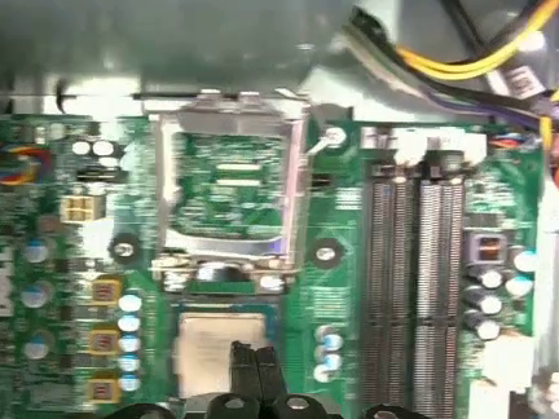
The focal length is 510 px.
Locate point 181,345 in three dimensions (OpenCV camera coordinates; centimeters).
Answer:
(-3.6, 5.0, 18.6)

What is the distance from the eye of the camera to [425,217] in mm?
191

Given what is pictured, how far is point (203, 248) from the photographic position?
18.9 cm

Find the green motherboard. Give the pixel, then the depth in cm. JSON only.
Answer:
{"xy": [20, 276], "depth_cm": 18.5}

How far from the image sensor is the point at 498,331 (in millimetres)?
194

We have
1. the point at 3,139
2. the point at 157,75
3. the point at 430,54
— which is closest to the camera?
the point at 157,75

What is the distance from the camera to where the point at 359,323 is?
19.5 cm

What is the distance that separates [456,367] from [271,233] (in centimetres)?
8.5

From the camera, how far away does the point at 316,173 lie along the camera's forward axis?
0.627 ft

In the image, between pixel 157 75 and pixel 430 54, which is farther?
pixel 430 54

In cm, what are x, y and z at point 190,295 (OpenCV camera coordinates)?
(-3.3, 3.2, 18.9)

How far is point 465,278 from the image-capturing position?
196 mm

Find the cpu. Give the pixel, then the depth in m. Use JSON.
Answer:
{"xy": [210, 353], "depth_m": 0.186}

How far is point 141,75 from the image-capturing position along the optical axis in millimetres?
160

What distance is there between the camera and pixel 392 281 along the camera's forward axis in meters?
0.192

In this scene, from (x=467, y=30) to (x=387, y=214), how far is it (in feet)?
0.258

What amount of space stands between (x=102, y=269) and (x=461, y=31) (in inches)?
6.52

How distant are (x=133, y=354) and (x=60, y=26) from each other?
0.125 metres

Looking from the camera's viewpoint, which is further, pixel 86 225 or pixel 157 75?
pixel 86 225
